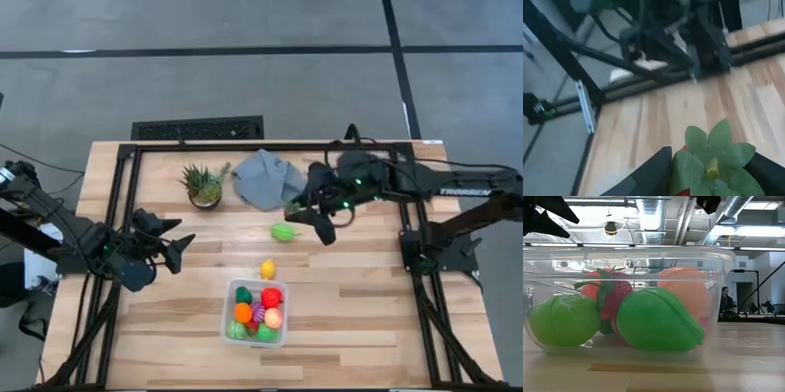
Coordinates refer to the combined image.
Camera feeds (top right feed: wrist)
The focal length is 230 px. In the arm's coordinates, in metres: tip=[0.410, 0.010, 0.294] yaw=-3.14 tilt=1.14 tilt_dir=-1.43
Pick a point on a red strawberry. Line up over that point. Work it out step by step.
Red strawberry: at (707, 176)
Going straight down, the gripper lands at: (704, 154)
Offset right in the image ≈ 0.003 m
Offset up in the image ≈ -0.020 m
Image right, in the arm's axes = (cos(yaw), sin(yaw)) = (cos(-3.14), sin(-3.14)) = (-1.000, -0.002)
Image up, in the arm's axes = (-sin(yaw), cos(yaw)) = (0.002, -1.000)
Move = offset right × image right + offset up × image up = 0.003 × (-1.000, -0.002) + (-0.020) × (0.002, -1.000) = (-0.003, 0.020) m
Target = tip + move = (0.410, 0.010) + (-0.003, 0.020) = (0.407, 0.030) m
Length of the move = √((-0.003)² + 0.020²) = 0.02022 m
Lined up before moving (within 0.02 m)? 0.02022 ≥ 0.02, so no
